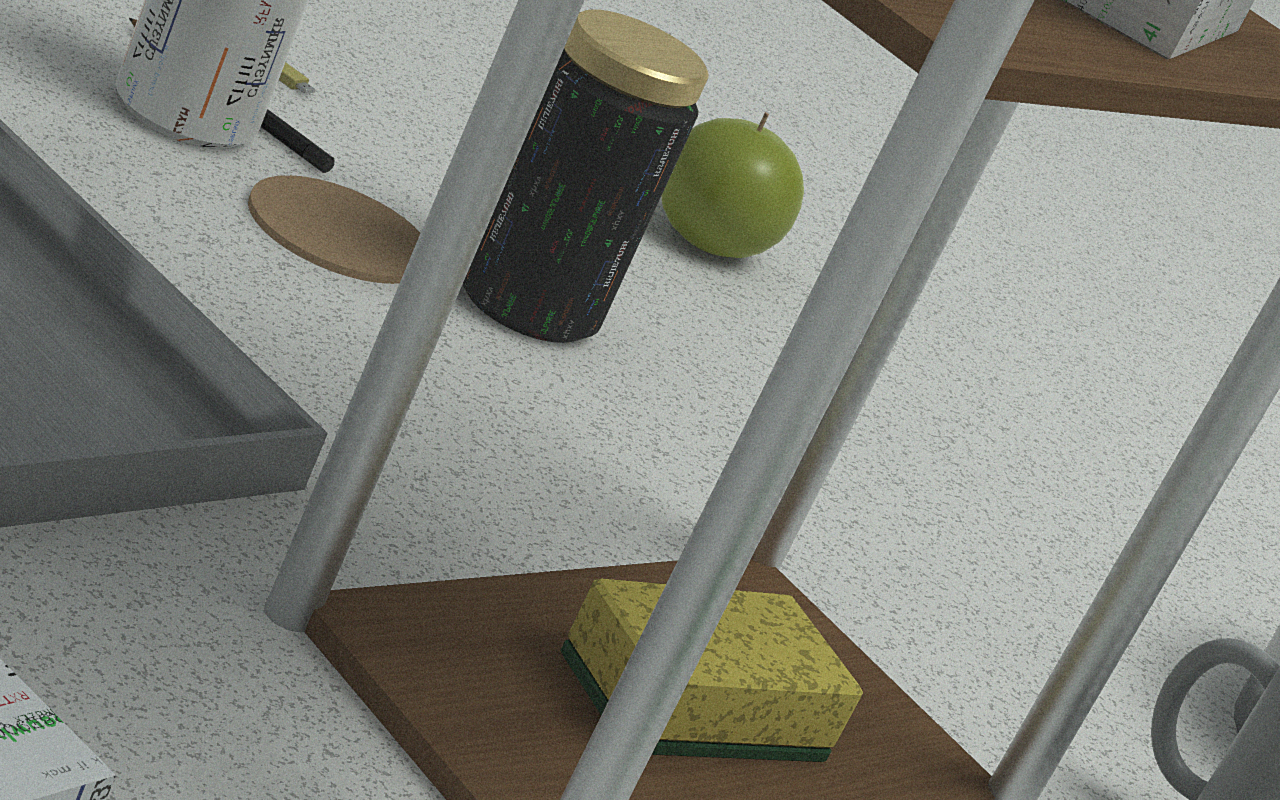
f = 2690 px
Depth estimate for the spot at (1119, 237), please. Approximately 1.72 m
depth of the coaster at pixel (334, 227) Approximately 1.24 m
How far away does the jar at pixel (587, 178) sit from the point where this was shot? Approximately 1.19 m
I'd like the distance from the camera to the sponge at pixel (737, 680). Approximately 0.95 m
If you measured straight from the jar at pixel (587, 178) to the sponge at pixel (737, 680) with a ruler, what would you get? Approximately 0.32 m
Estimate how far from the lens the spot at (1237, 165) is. Approximately 1.99 m
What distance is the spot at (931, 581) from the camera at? Approximately 1.18 m
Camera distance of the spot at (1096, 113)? Approximately 1.96 m
